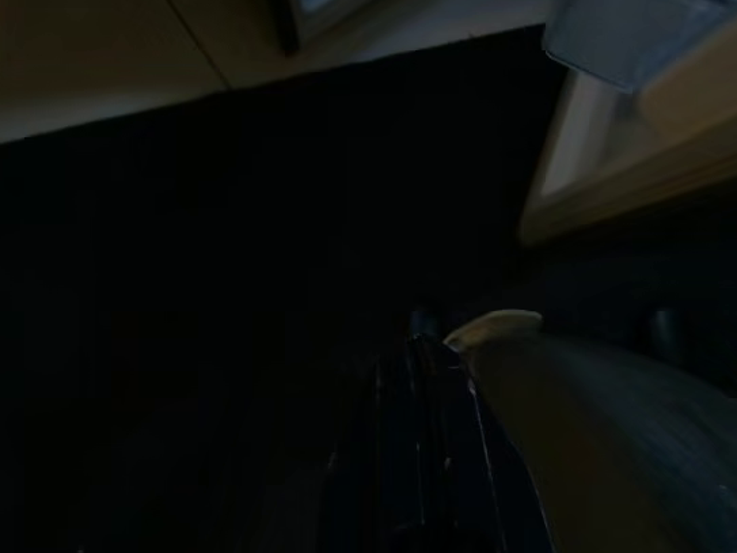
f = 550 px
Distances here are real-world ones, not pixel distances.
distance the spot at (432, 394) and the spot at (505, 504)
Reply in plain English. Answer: Somewhere around 2.1 cm.
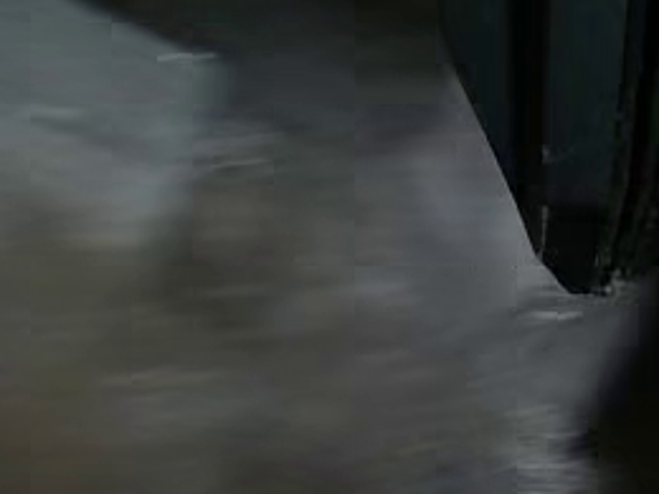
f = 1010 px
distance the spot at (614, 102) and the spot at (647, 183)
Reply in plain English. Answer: Somewhere around 1.0 cm.
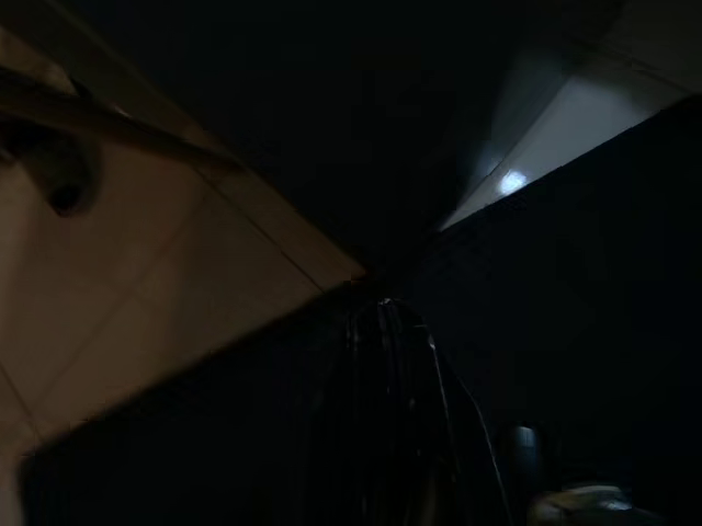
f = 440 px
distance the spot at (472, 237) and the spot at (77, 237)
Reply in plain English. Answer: Somewhere around 81.4 cm.
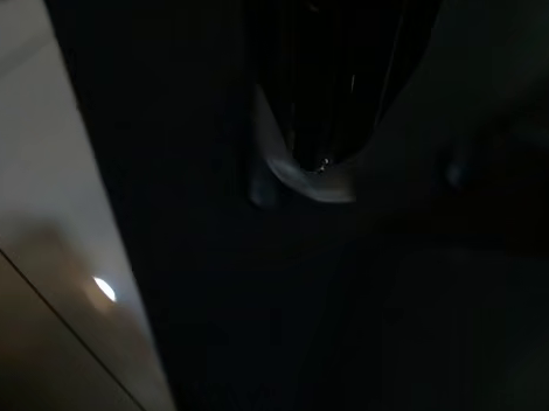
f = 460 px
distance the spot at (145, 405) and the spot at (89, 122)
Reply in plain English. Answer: Somewhere around 36.4 cm.
